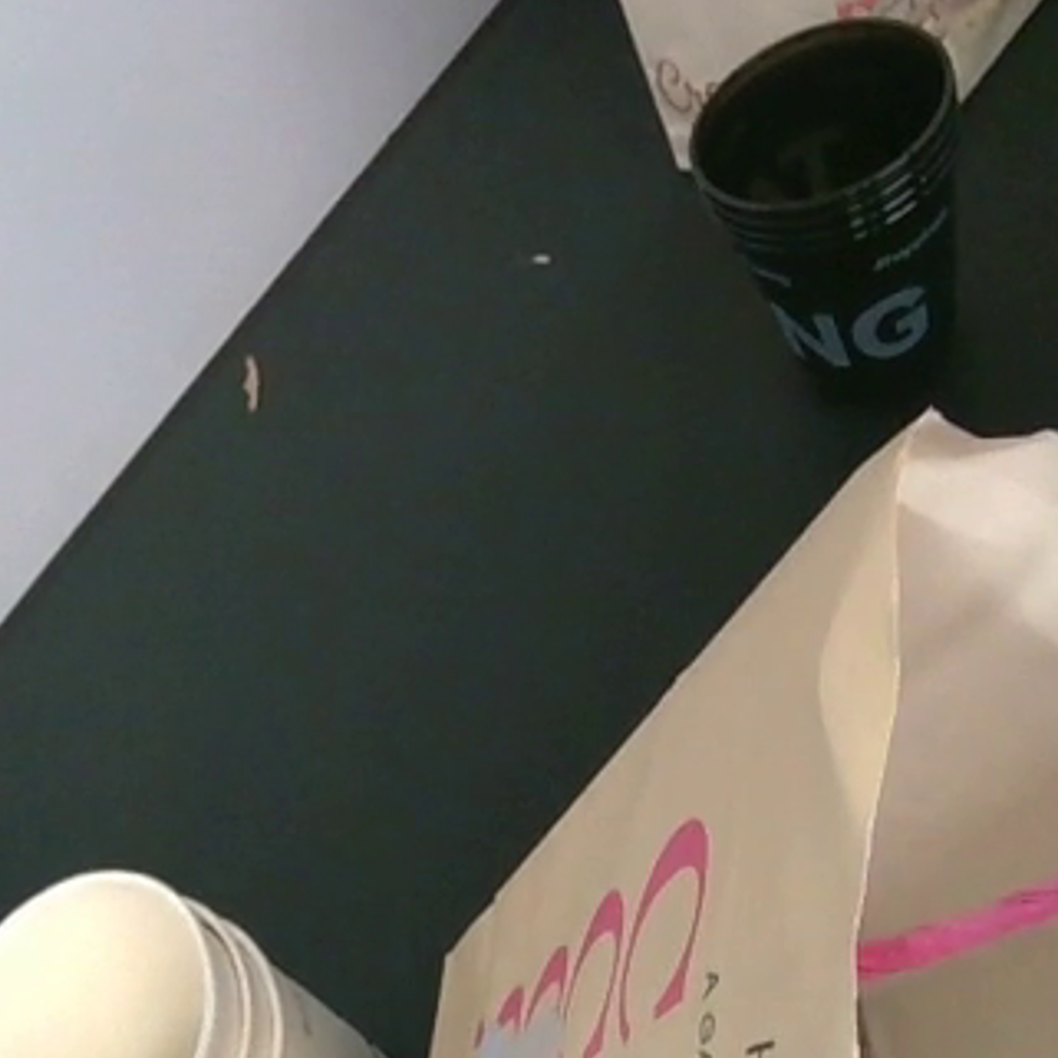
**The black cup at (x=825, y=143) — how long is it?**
Judging from the image, the black cup at (x=825, y=143) is about 12.4 cm long.

